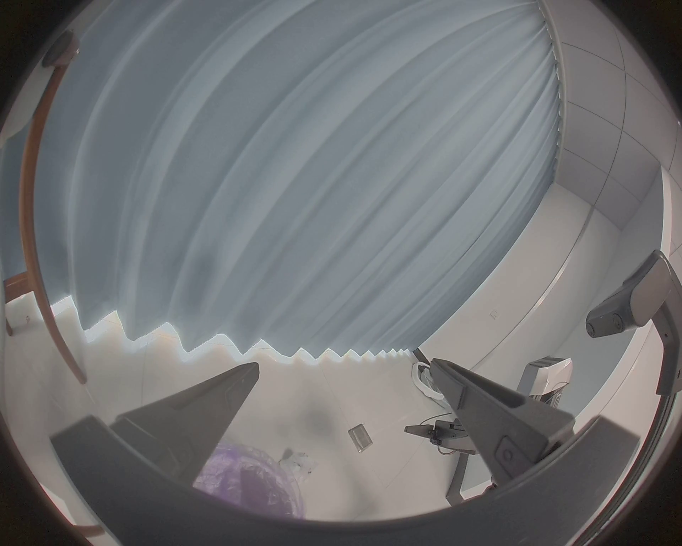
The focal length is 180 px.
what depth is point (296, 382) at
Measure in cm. ~74.6 centimeters
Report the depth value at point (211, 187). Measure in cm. ~32.0 centimeters
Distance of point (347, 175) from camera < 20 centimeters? No
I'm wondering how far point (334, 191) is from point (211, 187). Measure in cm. ~29.0 centimeters
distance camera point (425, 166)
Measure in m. ~0.494 meters
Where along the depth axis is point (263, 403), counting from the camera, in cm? ~56.9 centimeters
